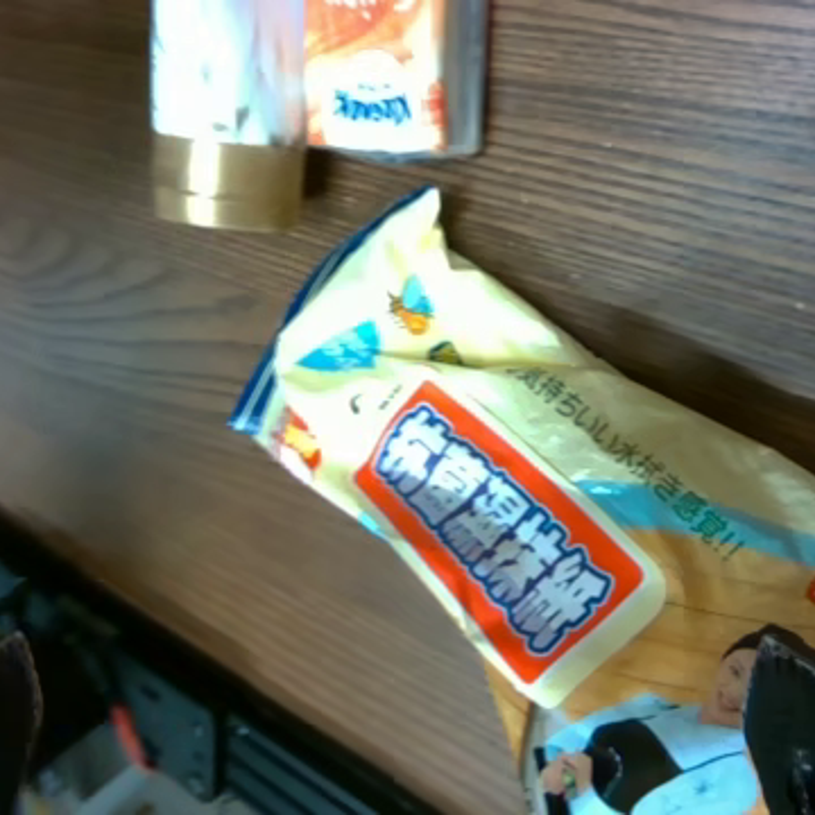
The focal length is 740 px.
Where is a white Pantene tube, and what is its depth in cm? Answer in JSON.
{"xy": [229, 116], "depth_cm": 20.8}
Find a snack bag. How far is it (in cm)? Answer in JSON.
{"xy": [607, 530], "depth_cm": 18.8}
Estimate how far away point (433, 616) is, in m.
0.29
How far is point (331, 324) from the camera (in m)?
0.24
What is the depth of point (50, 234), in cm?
35.4
